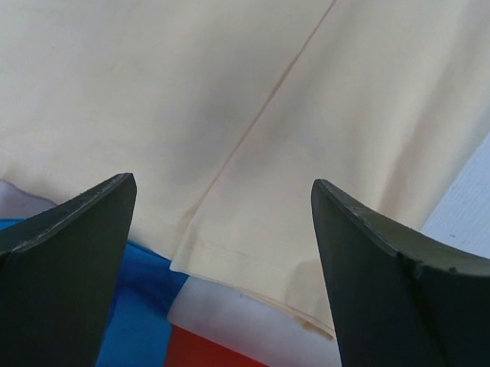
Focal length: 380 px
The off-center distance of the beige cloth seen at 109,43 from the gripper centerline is 73 millimeters to the left.
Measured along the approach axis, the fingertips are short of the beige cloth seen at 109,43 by 109 millimeters.
